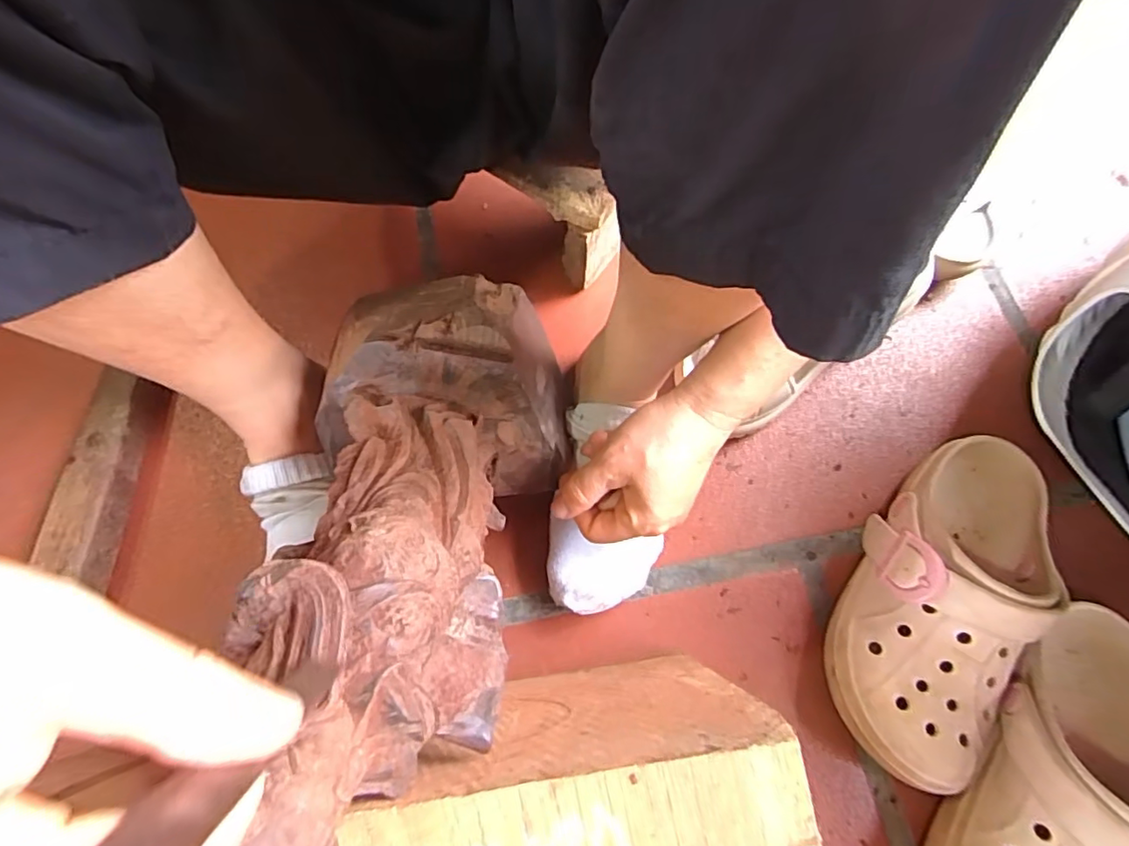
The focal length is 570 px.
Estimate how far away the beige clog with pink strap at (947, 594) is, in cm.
39.2
